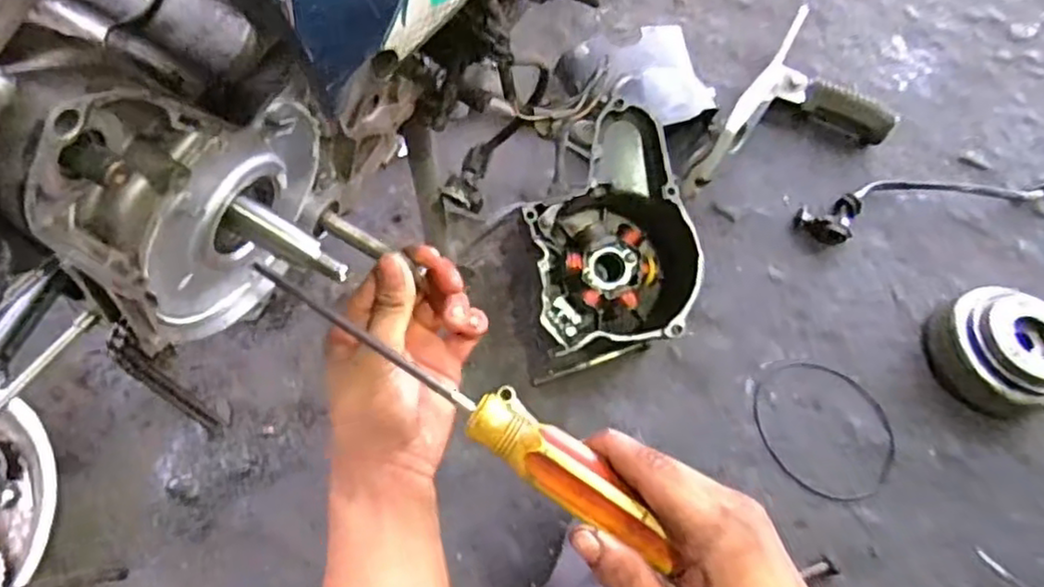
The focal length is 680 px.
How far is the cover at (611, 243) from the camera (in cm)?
59.3
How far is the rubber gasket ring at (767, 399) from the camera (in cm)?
57.7
